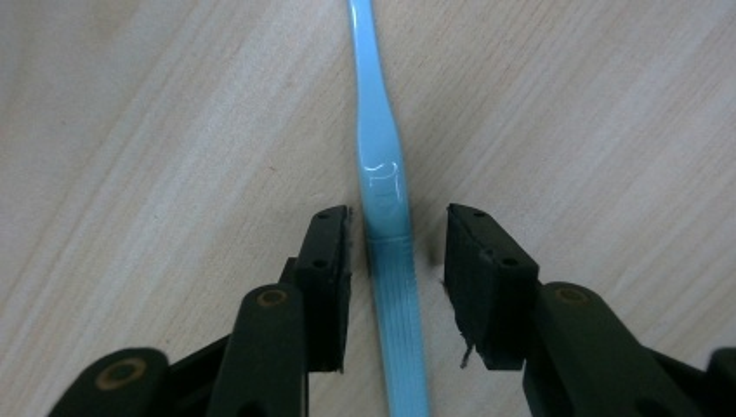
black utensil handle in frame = False
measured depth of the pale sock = Can't see any pale sock
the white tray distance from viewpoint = White tray not visible
the toothbrush handle distance from viewpoint = 103 mm
Euclidean distance point (629, 186) to point (311, 46) = 101 mm
distance from point (117, 92) to point (99, 63) = 8 mm
